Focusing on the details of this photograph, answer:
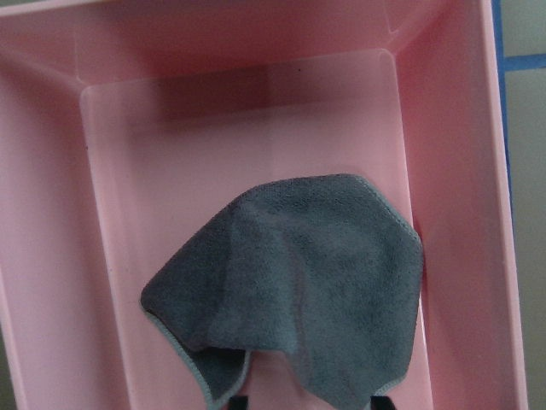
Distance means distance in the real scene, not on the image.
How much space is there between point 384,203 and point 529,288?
0.134 m

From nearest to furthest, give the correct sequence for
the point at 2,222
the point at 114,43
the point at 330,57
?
1. the point at 2,222
2. the point at 114,43
3. the point at 330,57

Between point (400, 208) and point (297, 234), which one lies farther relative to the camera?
point (400, 208)

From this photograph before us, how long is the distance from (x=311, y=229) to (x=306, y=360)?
88mm

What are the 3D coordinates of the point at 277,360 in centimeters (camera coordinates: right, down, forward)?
(0.3, 11.5, 28.8)

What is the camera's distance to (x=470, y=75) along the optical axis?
194 mm

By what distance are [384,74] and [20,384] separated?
0.282 metres

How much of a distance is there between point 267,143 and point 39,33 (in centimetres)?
14.6

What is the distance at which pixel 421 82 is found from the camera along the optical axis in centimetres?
24.6

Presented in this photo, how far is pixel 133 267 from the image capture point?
283 mm

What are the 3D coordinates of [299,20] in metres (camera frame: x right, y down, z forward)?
(0.014, -0.103, 0.223)

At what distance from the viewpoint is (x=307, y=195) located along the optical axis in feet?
0.863

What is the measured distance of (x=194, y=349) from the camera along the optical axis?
25.9 cm

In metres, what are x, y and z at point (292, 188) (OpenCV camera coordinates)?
(0.012, -0.010, 0.262)

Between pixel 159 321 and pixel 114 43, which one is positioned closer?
pixel 114 43

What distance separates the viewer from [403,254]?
26.6 centimetres

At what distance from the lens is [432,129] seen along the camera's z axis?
0.787 feet

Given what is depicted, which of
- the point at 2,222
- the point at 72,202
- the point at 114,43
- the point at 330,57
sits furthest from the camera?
the point at 330,57

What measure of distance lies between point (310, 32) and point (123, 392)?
27.5cm

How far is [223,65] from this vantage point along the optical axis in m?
0.270

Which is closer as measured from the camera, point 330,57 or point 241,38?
point 241,38

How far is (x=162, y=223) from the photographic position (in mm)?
281

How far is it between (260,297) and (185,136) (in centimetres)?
12.3
